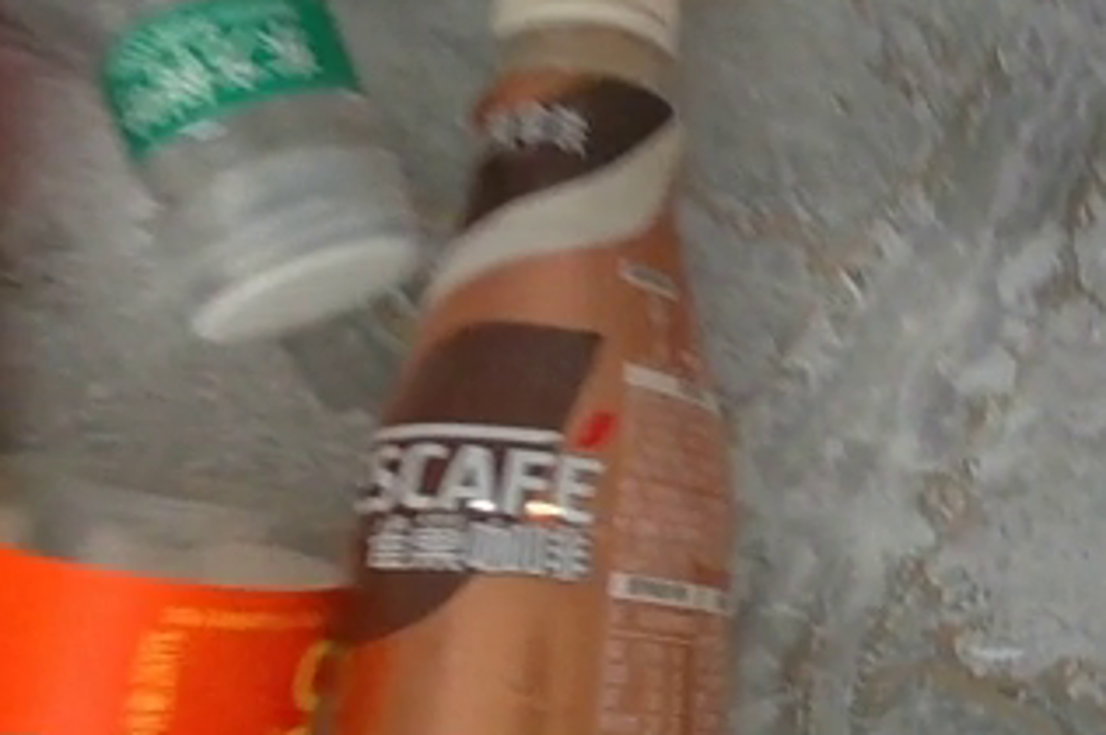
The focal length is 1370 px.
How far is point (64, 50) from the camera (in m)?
0.26
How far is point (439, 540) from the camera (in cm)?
18.9
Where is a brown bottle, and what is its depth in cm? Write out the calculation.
Location: (533, 593)
Opposite edges: (371, 452), (728, 469)
Apparent size = sqrt((728 - 371)**2 + (469 - 452)**2) = 357 px
Physical size ~ 5.3 cm
Distance = focal length * physical size / apparent size = 1370 * 5.3 / 357 = 20.3 cm
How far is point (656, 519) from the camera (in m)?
0.19
